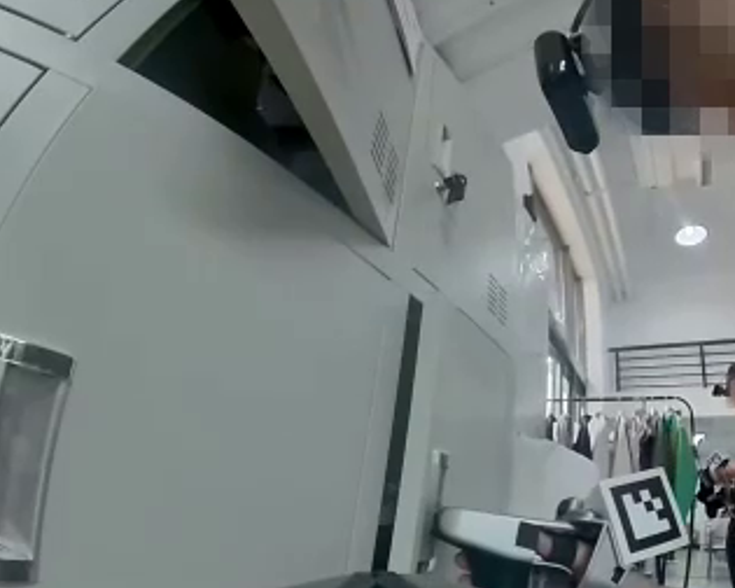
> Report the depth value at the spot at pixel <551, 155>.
roughly 393 centimetres
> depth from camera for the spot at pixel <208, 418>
roughly 17 centimetres
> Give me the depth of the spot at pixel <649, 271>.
roughly 475 centimetres
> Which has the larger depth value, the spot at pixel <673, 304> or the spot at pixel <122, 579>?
the spot at pixel <673, 304>
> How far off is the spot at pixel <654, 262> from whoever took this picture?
roughly 465 centimetres
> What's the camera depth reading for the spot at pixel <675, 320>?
roughly 454 centimetres
